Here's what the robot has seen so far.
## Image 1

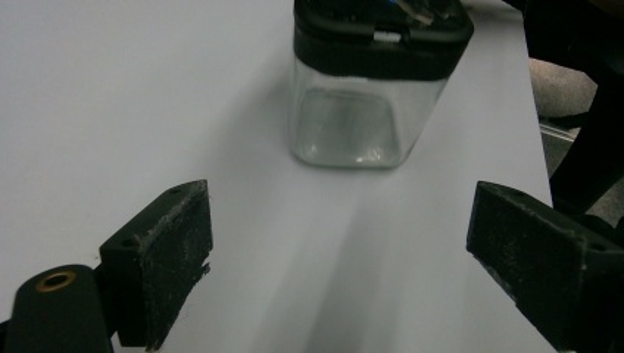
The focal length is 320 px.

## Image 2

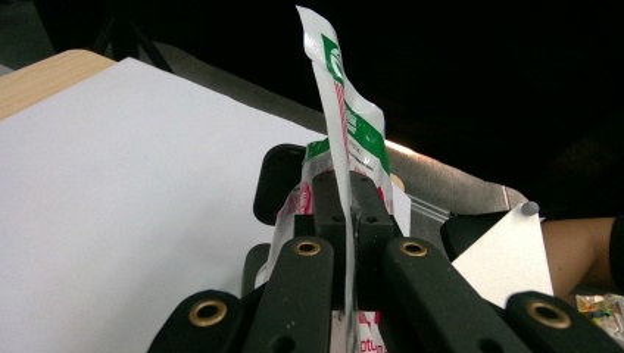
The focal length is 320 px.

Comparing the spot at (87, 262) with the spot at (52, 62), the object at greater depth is the spot at (52, 62).
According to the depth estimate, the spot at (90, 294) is 27 centimetres from the camera.
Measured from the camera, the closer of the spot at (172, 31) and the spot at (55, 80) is the spot at (55, 80).
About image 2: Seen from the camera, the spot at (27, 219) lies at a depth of 30 centimetres.
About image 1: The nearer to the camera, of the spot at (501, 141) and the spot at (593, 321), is the spot at (593, 321).
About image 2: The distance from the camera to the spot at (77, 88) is 44 centimetres.
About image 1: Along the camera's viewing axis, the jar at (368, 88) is 14 centimetres out.
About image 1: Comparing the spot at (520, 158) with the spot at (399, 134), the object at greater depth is the spot at (520, 158).
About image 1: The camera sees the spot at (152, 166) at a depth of 18 centimetres.
